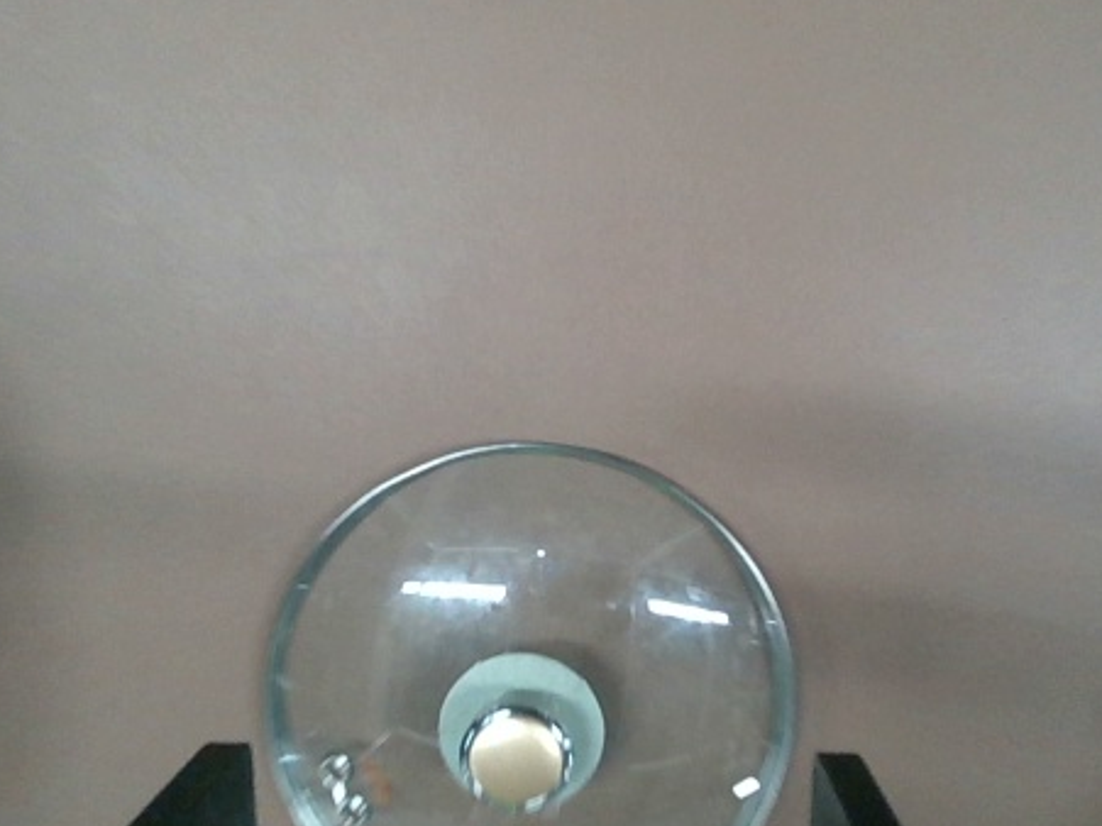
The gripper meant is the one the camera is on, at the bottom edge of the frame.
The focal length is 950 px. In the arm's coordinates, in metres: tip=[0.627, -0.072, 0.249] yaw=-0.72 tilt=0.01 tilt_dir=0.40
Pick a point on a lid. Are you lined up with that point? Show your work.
Lid: pixel (531, 582)
Spot straight below the gripper: (569, 542)
Offset right in the picture ≈ -0.017 m
Offset up in the picture ≈ -0.017 m
Picture right, in the arm's axes = (cos(yaw), sin(yaw)) = (cos(-0.72), sin(-0.72)) = (0.752, -0.659)
Picture up, in the arm's axes = (-sin(yaw), cos(yaw)) = (0.659, 0.752)
Move = offset right · picture right + offset up · picture up = -0.017 · (0.752, -0.659) + (-0.017) · (0.659, 0.752) = (-0.024, -0.002) m
New position = tip + move = (0.627, -0.072) + (-0.024, -0.002) = (0.603, -0.074) m
Length of the move = √((-0.024)² + (-0.002)²) = 0.024 m
Lined up (within 0.02 m)? 0.024 ≥ 0.02, so no
